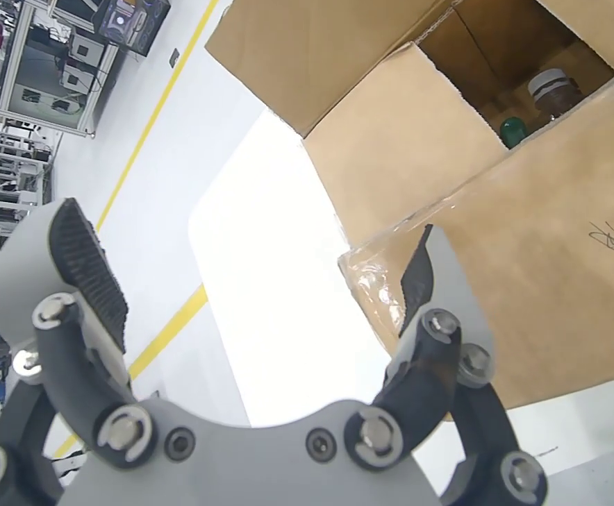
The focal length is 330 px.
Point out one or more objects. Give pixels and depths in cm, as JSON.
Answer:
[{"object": "white lid", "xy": [546, 80], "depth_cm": 30.0}]

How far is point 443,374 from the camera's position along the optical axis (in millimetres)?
82

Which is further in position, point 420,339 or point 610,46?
point 610,46

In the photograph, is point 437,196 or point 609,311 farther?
point 437,196

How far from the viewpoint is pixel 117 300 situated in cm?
10.9

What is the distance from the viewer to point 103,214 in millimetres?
2652

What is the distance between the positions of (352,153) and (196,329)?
1.616 m

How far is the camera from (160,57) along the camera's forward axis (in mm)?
2202

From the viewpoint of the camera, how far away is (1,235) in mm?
3726

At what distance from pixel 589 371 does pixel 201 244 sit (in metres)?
0.618

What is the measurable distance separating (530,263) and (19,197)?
17.748 feet

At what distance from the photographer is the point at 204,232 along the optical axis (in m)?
0.677

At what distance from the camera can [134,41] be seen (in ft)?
7.403

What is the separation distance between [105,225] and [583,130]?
3.031 m

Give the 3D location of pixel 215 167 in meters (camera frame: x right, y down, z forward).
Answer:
(-0.478, -0.449, 1.683)

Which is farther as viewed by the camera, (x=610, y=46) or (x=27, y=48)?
(x=27, y=48)

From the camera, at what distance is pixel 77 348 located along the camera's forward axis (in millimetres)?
73

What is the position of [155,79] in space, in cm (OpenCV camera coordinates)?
(-112.6, -129.9, 221.9)
